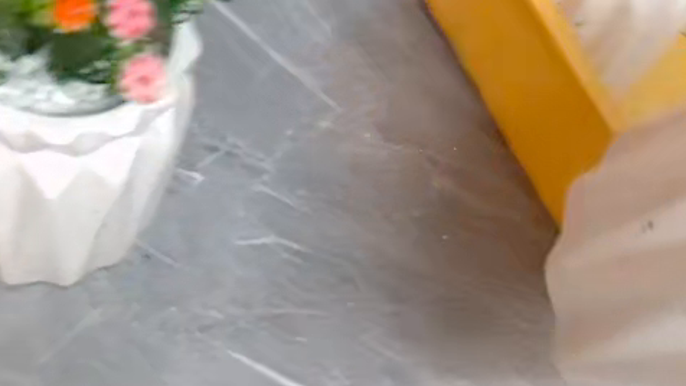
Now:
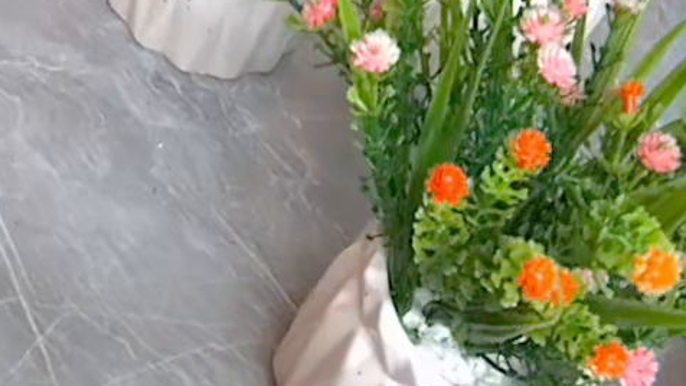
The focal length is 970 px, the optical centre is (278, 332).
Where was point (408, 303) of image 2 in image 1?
out of view
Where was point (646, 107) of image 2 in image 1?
out of view
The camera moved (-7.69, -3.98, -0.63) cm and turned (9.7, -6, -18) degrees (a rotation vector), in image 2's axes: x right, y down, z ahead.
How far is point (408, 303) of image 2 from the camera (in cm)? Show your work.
In image 1: out of view, so can't triangulate
Estimated depth ≈ 27.0 cm
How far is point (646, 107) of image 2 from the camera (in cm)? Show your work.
In image 1: out of view, so can't triangulate
Estimated depth ≈ 23.4 cm
